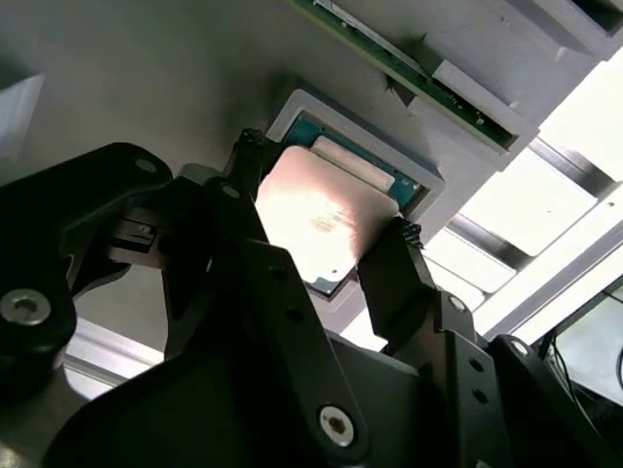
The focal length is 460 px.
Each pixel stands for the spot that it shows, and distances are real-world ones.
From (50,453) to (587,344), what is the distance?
4.653ft

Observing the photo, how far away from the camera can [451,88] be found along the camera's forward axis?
12.1 centimetres

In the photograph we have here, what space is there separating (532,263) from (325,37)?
0.12 meters

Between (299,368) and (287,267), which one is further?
(287,267)

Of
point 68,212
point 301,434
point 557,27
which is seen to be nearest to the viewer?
point 301,434

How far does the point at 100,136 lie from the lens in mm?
148

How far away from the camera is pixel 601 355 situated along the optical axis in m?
1.25

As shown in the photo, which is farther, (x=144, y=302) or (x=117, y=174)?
(x=144, y=302)

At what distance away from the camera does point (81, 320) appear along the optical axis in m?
0.20

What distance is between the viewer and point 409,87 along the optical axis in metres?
0.12

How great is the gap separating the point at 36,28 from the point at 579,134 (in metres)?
0.18

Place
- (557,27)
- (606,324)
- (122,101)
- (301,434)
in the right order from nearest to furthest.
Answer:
(301,434) → (557,27) → (122,101) → (606,324)

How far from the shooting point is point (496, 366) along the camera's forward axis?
0.11m

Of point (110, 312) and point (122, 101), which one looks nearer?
point (122, 101)

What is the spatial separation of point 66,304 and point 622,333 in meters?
1.44

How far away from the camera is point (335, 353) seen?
3.30 inches

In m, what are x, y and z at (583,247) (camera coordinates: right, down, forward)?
(0.107, 0.005, 0.186)

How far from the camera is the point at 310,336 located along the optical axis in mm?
77

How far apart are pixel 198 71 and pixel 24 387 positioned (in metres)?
0.10

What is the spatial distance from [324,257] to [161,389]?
0.323 feet

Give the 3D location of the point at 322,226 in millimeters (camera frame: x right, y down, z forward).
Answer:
(3, -2, 151)

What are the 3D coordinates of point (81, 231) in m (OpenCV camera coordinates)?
(-0.042, -0.001, 0.082)

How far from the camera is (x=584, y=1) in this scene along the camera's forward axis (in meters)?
0.11
